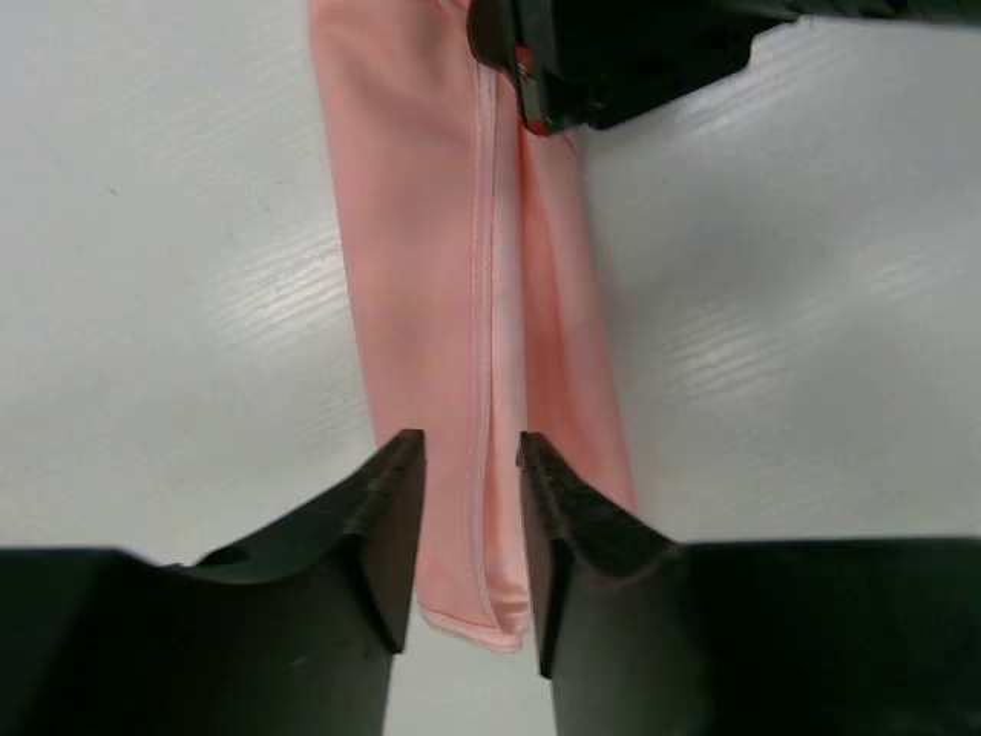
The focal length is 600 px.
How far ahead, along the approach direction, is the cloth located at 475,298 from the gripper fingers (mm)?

82 mm

